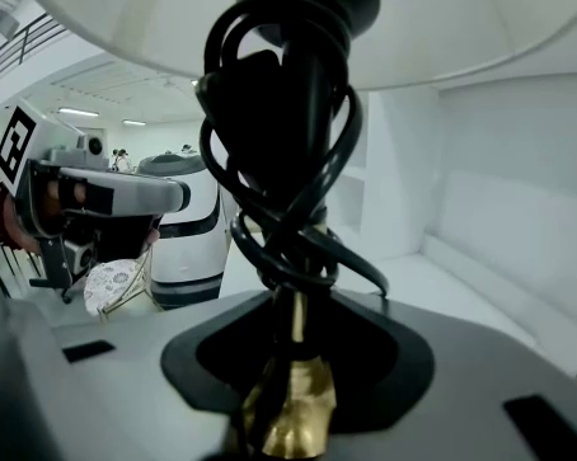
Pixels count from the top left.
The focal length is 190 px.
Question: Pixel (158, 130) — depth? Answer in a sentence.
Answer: The range from the camera to pixel (158, 130) is 4.474 metres.

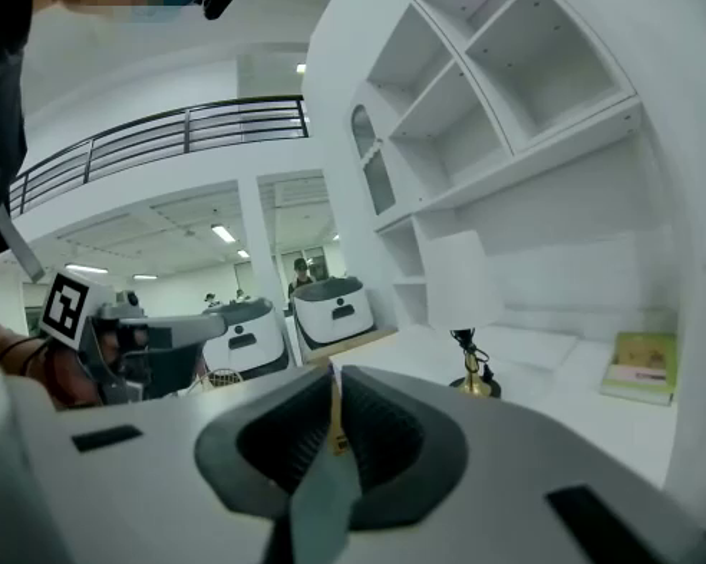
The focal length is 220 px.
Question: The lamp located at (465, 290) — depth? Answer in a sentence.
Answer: The range from the camera to the lamp located at (465, 290) is 0.376 metres.

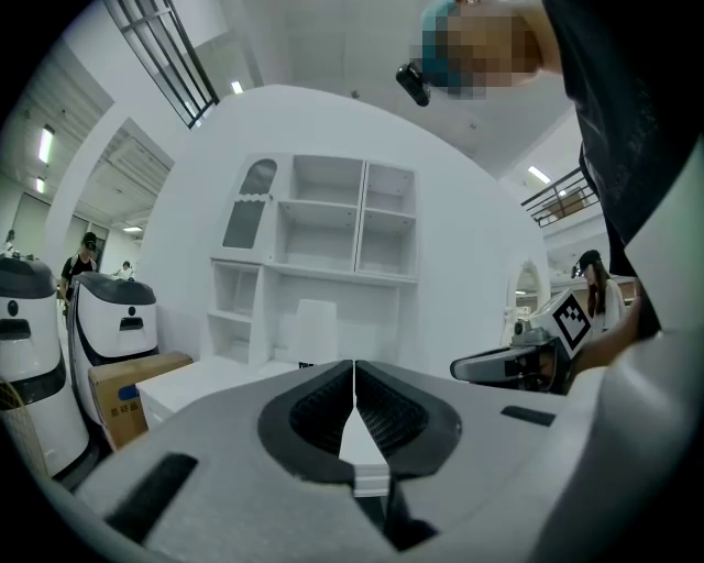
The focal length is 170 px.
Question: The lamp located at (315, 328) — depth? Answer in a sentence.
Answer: The range from the camera to the lamp located at (315, 328) is 0.439 metres.

